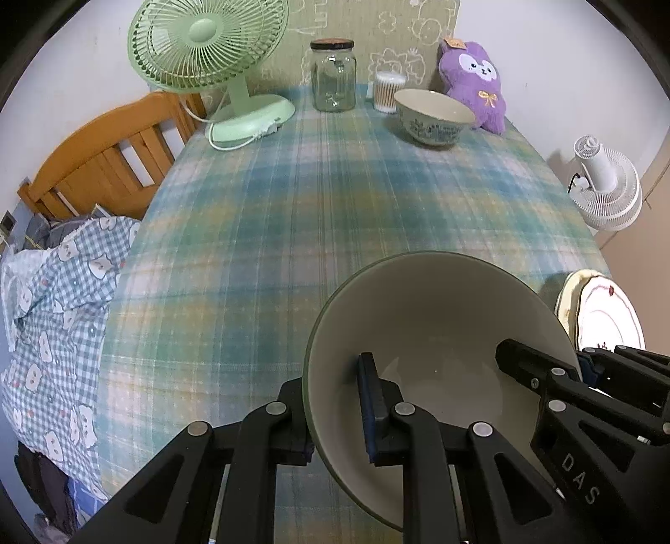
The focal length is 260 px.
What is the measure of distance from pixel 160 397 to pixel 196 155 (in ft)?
1.189

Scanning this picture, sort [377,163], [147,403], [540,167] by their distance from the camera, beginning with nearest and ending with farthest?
[147,403]
[377,163]
[540,167]

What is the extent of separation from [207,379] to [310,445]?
0.157m

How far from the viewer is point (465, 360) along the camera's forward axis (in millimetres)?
135

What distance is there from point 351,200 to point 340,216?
2.8 centimetres

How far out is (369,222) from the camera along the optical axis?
25.6 cm

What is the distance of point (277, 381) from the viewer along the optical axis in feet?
0.621

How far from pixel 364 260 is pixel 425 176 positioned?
0.157 meters

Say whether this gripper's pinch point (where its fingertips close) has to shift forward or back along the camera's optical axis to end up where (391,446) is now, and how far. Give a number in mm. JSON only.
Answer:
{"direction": "back", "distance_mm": 65}

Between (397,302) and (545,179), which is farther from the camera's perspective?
(545,179)

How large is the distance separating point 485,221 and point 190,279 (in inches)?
13.10

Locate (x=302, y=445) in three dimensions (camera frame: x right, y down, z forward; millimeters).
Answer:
(-11, 46, 67)

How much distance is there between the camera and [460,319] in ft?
0.436

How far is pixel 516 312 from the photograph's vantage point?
0.113 m

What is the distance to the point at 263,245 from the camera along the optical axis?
0.804 ft

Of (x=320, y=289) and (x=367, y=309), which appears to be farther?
(x=320, y=289)

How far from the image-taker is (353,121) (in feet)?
1.176

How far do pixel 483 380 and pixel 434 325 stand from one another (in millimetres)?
47

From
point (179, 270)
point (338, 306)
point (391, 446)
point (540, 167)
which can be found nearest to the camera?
point (391, 446)

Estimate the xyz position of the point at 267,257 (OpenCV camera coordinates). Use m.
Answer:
(-0.067, -0.033, 0.239)

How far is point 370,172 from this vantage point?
0.964ft

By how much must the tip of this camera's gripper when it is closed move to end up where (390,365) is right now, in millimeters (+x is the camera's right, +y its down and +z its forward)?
(29, 6, 6)

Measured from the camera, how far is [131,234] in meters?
0.563

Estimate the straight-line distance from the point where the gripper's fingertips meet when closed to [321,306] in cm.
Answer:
9.0

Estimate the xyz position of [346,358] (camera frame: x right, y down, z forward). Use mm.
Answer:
(4, 28, 106)

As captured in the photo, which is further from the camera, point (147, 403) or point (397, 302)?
point (147, 403)

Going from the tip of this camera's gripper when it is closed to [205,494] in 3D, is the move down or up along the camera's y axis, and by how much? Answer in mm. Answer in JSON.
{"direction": "down", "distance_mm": 21}
